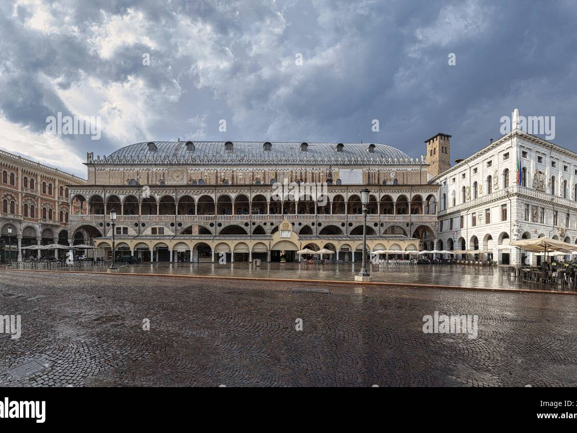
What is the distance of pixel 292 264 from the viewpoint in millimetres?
34128

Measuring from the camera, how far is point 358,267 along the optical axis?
29.9 metres

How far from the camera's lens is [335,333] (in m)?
6.63

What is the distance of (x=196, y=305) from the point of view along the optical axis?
32.8ft

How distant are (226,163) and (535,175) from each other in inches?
1679

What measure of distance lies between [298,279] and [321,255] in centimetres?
1942

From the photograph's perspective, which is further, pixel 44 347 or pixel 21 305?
pixel 21 305

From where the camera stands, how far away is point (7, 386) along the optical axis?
4361 mm

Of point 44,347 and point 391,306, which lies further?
point 391,306

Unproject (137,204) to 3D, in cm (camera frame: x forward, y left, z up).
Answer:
(4499, 2264, 183)

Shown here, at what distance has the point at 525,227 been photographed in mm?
33388

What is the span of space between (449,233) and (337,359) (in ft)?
155

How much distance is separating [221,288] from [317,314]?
693cm

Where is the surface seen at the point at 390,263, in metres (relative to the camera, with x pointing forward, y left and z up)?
(34.20, -12.10, -5.57)

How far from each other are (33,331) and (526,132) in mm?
45643

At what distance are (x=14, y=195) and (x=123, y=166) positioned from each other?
58.5 feet

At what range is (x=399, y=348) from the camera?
562 centimetres

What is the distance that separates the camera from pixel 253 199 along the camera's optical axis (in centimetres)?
4406

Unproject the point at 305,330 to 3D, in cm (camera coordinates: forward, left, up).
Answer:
(683, -40, -268)

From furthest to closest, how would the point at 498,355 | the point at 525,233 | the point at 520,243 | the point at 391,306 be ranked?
the point at 525,233 > the point at 520,243 > the point at 391,306 > the point at 498,355

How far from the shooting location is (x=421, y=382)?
4157mm
